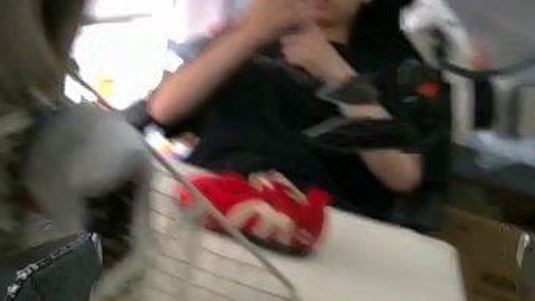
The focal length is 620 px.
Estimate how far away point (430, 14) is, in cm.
46.6
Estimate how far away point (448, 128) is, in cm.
46.2
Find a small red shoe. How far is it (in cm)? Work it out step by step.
Location: (279, 217)
Endpoints: (246, 237), (270, 173)
Apparent size = √((270 − 246)² + (237 − 173)²) = 68 px
Real size ≈ 7.1 cm
Distance = focal length × real size ÷ apparent size = 620 × 7.1 ÷ 68 = 64.7 cm
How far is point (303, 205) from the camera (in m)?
0.627
